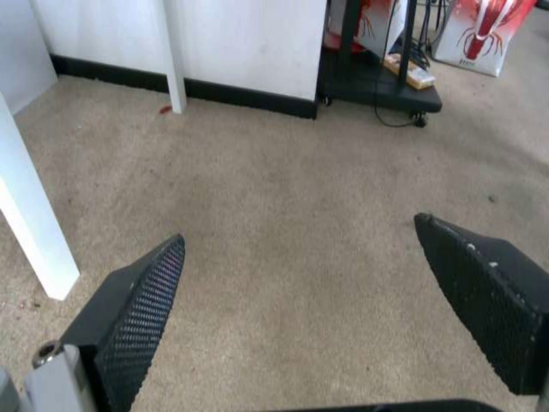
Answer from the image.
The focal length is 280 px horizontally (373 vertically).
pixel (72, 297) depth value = 50 cm
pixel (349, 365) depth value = 47 cm
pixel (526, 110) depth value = 113 cm
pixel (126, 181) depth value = 69 cm
